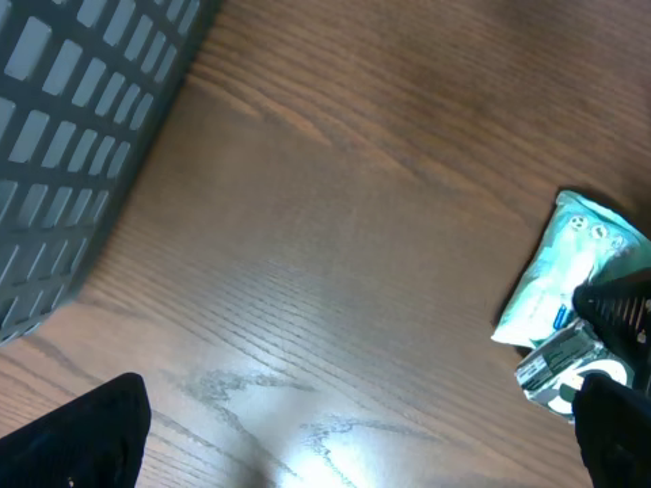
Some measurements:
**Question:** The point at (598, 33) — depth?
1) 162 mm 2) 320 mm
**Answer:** 2

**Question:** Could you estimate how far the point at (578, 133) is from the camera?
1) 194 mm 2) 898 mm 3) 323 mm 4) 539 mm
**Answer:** 3

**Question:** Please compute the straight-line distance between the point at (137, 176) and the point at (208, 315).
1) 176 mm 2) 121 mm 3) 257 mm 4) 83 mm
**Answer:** 2

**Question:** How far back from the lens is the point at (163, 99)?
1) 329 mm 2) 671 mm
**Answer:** 1

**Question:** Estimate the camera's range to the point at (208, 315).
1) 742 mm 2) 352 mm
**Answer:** 2

